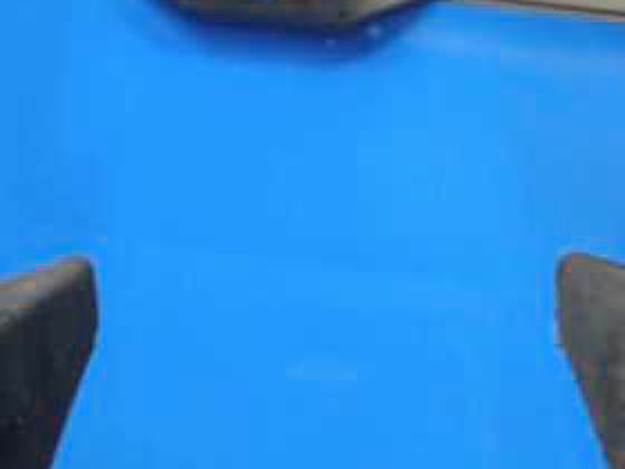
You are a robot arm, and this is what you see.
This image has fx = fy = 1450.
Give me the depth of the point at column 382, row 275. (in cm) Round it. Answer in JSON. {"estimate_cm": 61}
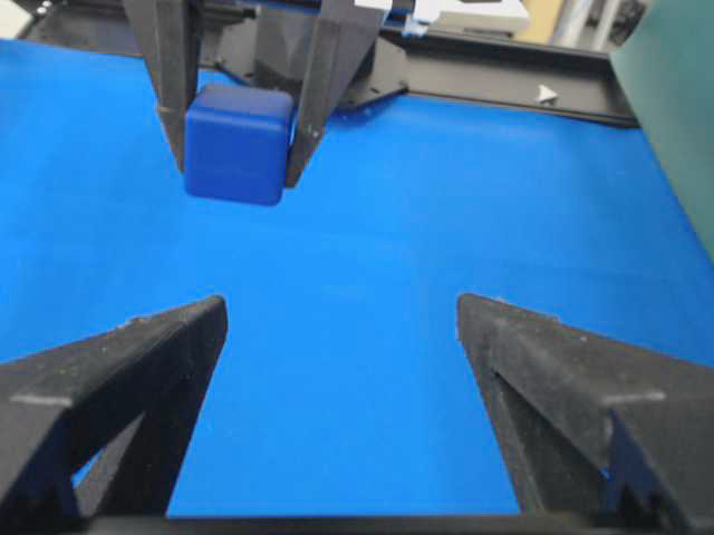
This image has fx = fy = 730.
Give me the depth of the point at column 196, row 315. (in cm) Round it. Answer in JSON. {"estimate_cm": 13}
